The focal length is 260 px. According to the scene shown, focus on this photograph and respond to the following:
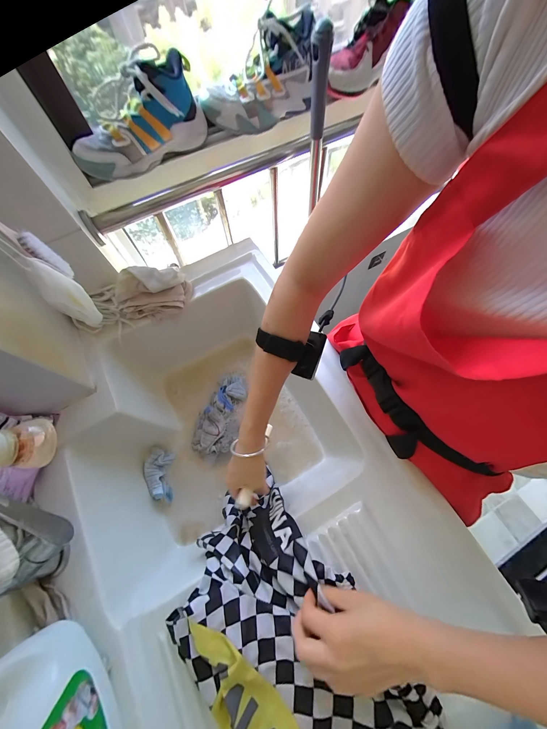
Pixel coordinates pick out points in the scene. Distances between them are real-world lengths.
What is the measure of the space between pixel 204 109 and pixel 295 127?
19.5cm

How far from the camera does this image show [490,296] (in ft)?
0.593

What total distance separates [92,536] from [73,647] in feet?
0.443

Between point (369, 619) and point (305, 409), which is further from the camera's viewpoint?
point (305, 409)

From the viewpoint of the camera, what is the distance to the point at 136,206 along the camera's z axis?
46.6 cm

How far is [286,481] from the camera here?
0.556m

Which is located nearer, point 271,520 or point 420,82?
point 420,82

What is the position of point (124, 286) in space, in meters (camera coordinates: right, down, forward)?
(-0.277, -0.144, 0.480)

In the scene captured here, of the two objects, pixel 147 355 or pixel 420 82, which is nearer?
pixel 420 82

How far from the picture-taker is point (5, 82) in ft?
1.045

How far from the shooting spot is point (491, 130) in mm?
140

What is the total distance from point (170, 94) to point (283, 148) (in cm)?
22.3

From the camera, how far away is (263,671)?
0.999ft

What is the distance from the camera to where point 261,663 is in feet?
1.010

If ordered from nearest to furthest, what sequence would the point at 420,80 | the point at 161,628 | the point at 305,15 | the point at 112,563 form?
the point at 420,80 → the point at 161,628 → the point at 112,563 → the point at 305,15

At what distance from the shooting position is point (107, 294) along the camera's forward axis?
19.82 inches

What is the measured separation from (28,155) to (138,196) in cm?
15.6

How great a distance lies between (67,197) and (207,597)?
2.154 feet

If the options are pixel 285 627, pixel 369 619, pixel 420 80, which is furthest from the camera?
pixel 285 627

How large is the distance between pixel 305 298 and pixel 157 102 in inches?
15.19

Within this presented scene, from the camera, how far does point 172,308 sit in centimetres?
51.7

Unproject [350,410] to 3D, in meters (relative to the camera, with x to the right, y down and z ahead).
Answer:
(0.132, 0.079, 0.444)

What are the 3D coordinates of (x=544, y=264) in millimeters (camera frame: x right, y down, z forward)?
(157, -58, 150)
